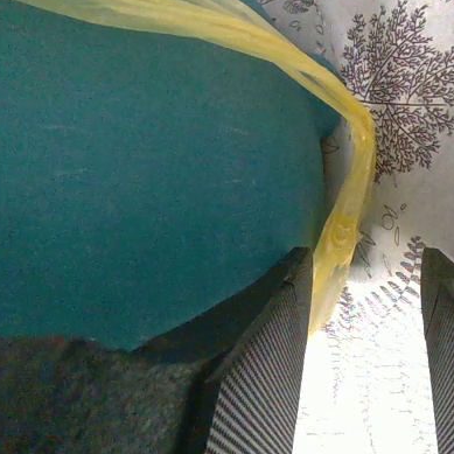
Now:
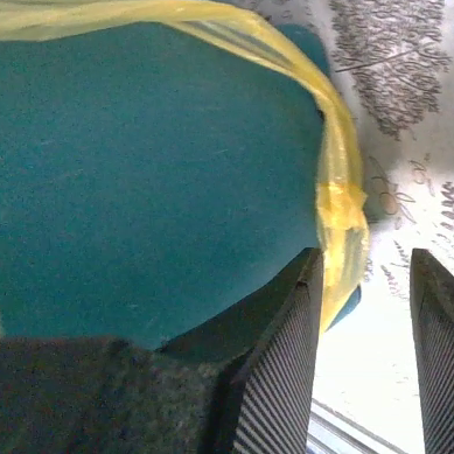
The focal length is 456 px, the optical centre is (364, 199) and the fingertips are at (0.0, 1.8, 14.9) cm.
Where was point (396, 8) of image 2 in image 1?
[417, 61]
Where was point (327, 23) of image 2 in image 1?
[338, 49]
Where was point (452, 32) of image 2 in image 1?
out of view
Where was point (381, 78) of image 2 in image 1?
[378, 119]
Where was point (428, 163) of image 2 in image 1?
[402, 213]
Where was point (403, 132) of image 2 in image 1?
[385, 176]
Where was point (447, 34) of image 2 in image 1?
out of view
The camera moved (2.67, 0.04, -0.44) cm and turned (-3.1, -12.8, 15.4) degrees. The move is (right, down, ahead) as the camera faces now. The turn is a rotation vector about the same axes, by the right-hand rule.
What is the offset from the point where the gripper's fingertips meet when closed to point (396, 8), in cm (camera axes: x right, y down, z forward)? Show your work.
In image 1: (417, 61)
Lens distortion: small
Without the rotation = (417, 61) rotated by (3.1, 12.8, -15.4) degrees = (480, 3)
Shift in x = 480 − 396 = 84 px
Pixels from centre = 480 − 364 = 116 px
Depth = (focal length × move right − pixels from centre × move ahead) ÷ shift = (456 × 2.67 − 116 × (-0.44)) ÷ 84 = (1217.52 − (-51.04)) ÷ 84 = 1268.56 ÷ 84 = 15.1 cm
Right of the camera = (x − centre x) × depth ÷ focal length = (396 − 364) × 15.1 ÷ 456 = 1.1 cm
Down from the camera = (y − centre y) × depth ÷ focal length = (8 − 199) × 15.1 ÷ 456 = -6.3 cm
From the fingertips = (right, down, depth) − fingertips = (1.1, -6.3, 15.1) − (0.0, 1.8, 14.9) = (1.1, -8.1, 0.2) cm
Between the fingers? no
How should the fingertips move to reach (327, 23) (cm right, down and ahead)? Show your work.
In image 1: (338, 49)
Lens distortion: small
Without the rotation = (338, 49) rotated by (3.1, 12.8, -15.4) degrees = (396, 20)
Shift in x = 396 − 327 = 69 px
Pixels from centre = 396 − 364 = 32 px
Depth = (focal length × move right − pixels from centre × move ahead) ÷ shift = (456 × 2.67 − 32 × (-0.44)) ÷ 69 = (1217.52 − (-14.08)) ÷ 69 = 1231.6 ÷ 69 = 17.8 cm
Right of the camera = (x − centre x) × depth ÷ focal length = (327 − 364) × 17.8 ÷ 456 = -1.4 cm
Down from the camera = (y − centre y) × depth ÷ focal length = (23 − 199) × 17.8 ÷ 456 = -6.9 cm
From the fingertips = (right, down, depth) − fingertips = (-1.4, -6.9, 17.8) − (0.0, 1.8, 14.9) = (-1.4, -8.7, 2.9) cm
Between the fingers? no
